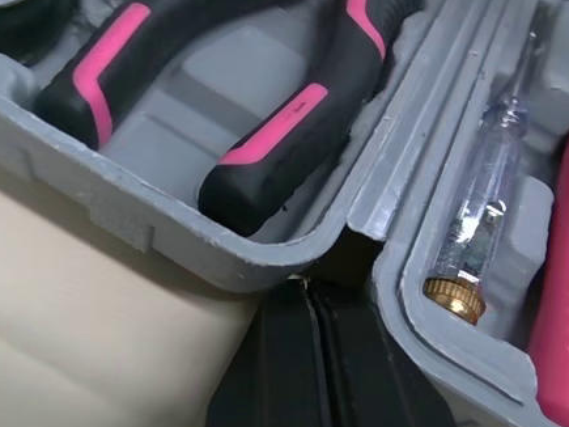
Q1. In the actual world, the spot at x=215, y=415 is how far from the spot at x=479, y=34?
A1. That's roughly 113mm.

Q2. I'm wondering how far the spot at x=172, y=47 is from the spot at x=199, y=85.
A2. They're about 9mm apart.

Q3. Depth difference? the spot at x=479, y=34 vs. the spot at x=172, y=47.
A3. 25mm farther.

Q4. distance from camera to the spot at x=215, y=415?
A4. 62mm, roughly.

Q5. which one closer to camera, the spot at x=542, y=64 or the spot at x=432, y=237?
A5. That would be the spot at x=432, y=237.

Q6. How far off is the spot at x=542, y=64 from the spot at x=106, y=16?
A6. Looks like 109mm.

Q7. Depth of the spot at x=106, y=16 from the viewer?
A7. I'd say 111mm.

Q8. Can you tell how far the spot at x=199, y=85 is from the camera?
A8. Its depth is about 110mm.

